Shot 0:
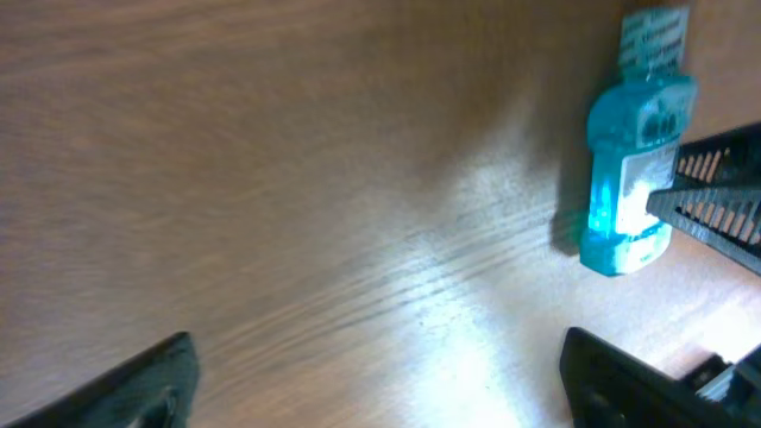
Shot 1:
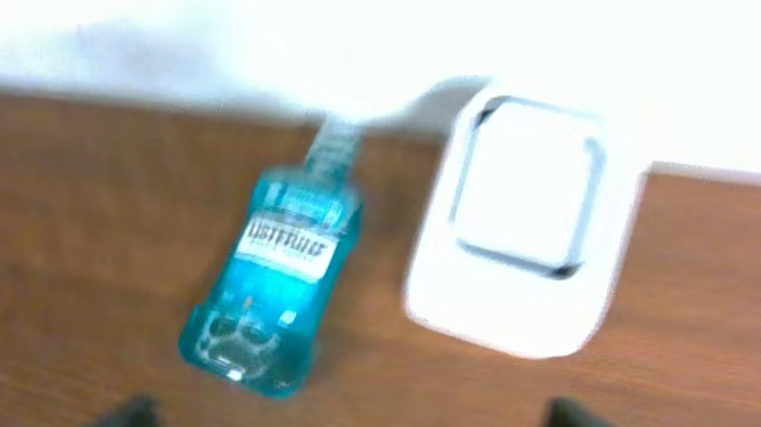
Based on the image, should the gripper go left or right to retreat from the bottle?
Right
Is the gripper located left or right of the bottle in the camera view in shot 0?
Left
